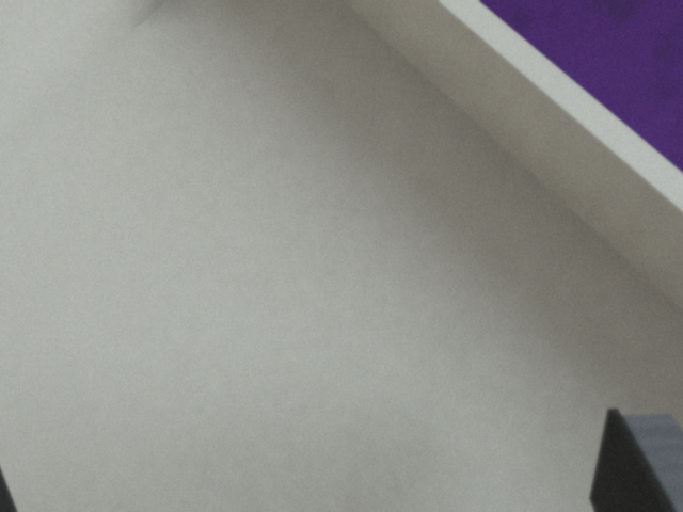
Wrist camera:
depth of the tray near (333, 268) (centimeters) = 13.2
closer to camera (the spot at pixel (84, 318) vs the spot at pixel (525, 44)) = spot at pixel (525, 44)
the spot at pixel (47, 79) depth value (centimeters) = 14.9
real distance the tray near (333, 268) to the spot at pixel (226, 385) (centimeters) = 3.4
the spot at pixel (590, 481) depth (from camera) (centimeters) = 11.4
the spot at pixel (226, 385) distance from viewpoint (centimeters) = 13.0
